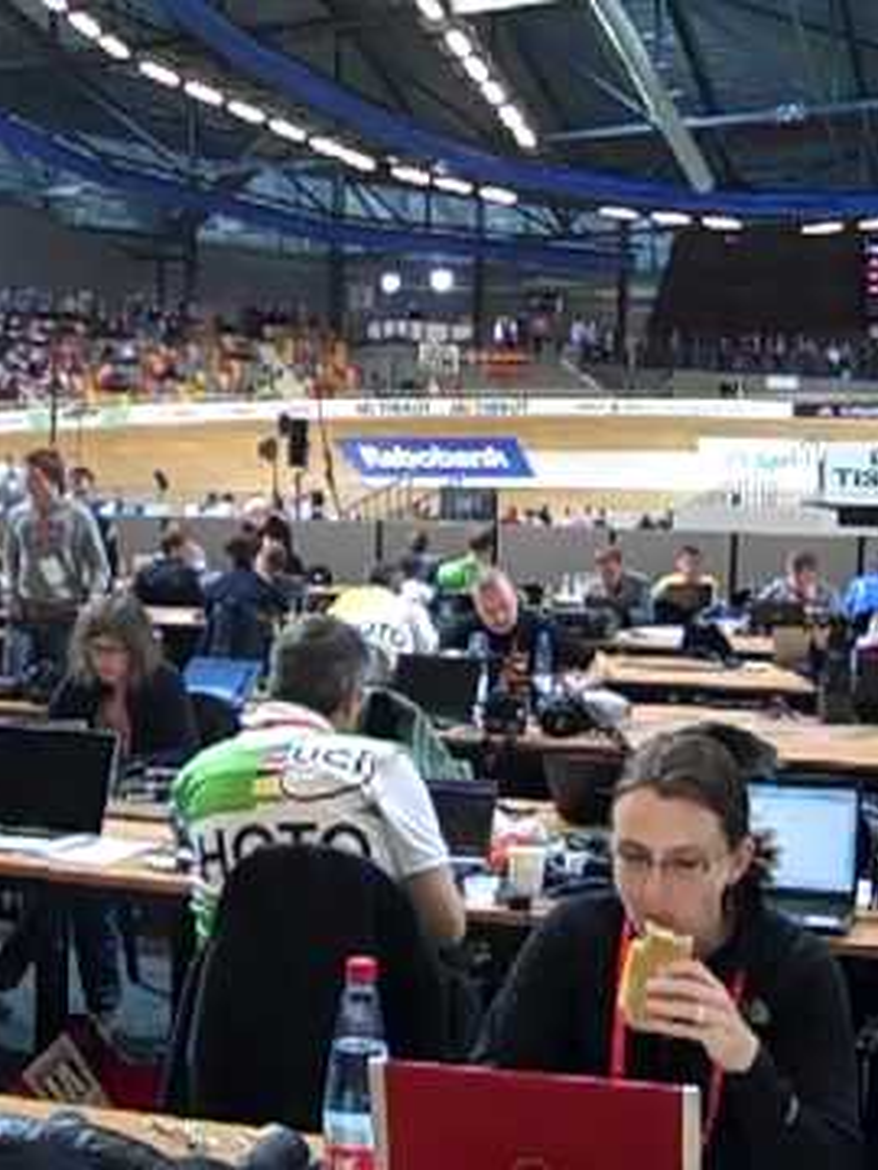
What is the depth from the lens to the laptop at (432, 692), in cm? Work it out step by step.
Edge pixels: (390, 683), (481, 683)
Actual span parallel to the image plane ≈ 32.9 cm
Span in pixels = 481 - 390 = 91 px
Focal length ≈ 2030 px
Depth = focal length * actual span / span in pixels = 2030 * 32.9 / 91 = 733.9 cm
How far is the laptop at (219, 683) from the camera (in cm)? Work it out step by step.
Edge pixels: (184, 675), (260, 686)
Actual span parallel to the image plane ≈ 31.5 cm
Span in pixels = sqrt((260 - 184)^2 + (686 - 675)^2) = 77 px
Depth = focal length * actual span / span in pixels = 2030 * 31.5 / 77 = 830.5 cm
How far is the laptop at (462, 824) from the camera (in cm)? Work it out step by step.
Edge pixels: (464, 780), (464, 859)
Actual span parallel to the image plane ≈ 18.3 cm
Span in pixels = 859 - 780 = 79 px
Depth = focal length * actual span / span in pixels = 2030 * 18.3 / 79 = 470.2 cm
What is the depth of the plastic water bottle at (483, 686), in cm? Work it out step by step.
Edge pixels: (475, 632), (483, 722)
Actual span parallel to the image plane ≈ 35.4 cm
Span in pixels = sqrt((483 - 475)^2 + (722 - 632)^2) = 90 px
Depth = focal length * actual span / span in pixels = 2030 * 35.4 / 90 = 798.5 cm
